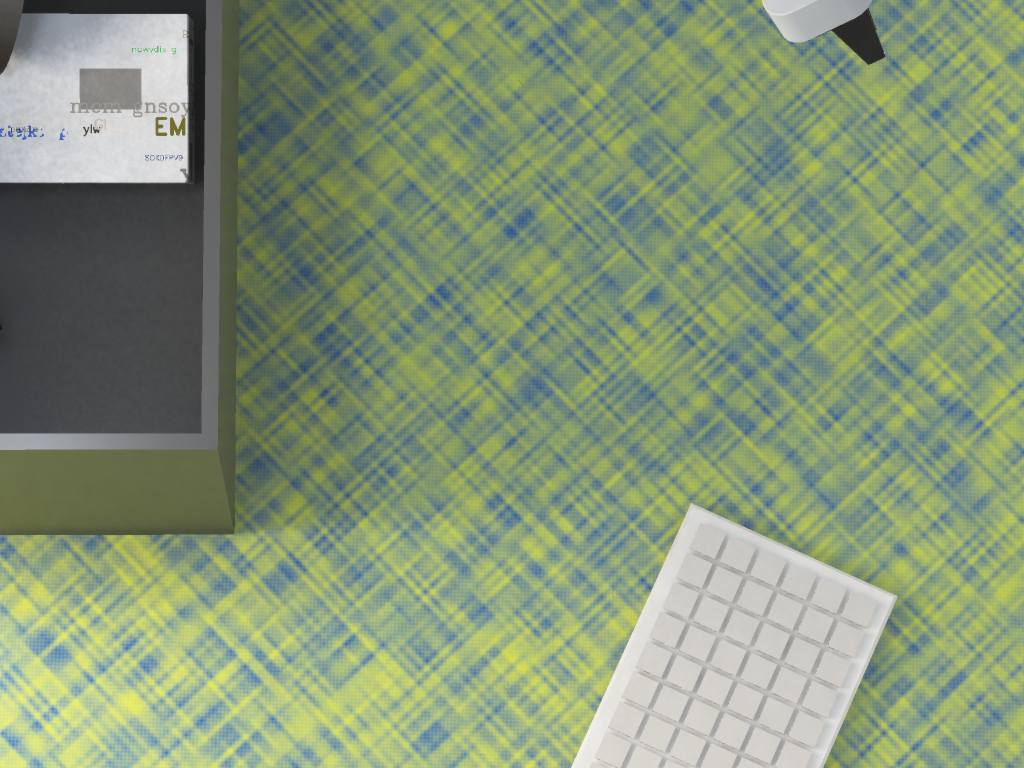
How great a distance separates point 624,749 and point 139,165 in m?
0.433

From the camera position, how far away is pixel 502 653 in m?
2.045

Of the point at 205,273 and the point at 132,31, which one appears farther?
the point at 132,31

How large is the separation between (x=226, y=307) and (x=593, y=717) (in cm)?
32.1

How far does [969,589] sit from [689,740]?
18.9 centimetres

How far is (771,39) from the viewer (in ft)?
7.025

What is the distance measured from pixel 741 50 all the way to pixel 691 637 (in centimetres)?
36.2

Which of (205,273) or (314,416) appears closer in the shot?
(205,273)

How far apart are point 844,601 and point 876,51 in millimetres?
319

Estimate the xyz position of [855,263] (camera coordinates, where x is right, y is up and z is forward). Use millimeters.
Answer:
(203, 71, 2109)

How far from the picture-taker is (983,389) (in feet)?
6.868

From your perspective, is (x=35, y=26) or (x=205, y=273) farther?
(x=35, y=26)

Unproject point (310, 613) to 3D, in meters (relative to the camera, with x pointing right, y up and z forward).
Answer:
(-0.116, -0.132, 2.047)

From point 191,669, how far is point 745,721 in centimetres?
31.7

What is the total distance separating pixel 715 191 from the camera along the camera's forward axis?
2.117 meters

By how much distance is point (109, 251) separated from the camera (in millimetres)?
2092

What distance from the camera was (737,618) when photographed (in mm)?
2038

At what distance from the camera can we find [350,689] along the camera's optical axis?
2037mm

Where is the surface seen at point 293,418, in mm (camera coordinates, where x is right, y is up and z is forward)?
(-127, -20, 2074)

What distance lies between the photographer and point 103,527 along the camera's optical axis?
80.06 inches

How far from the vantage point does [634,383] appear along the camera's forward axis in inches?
82.16
